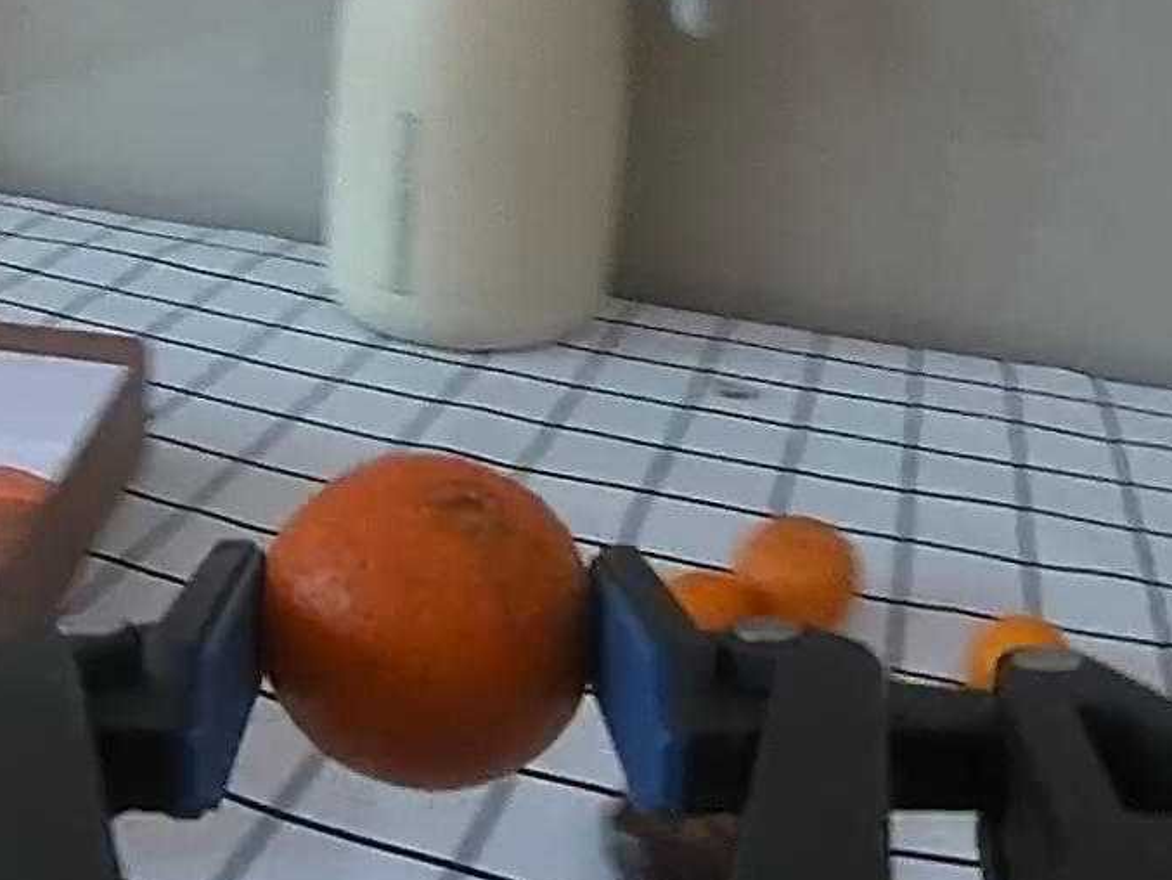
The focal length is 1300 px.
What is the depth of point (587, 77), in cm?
55.6
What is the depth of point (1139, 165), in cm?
55.7
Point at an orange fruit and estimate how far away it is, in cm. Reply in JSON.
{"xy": [426, 634], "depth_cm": 12.5}
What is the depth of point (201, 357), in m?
0.560
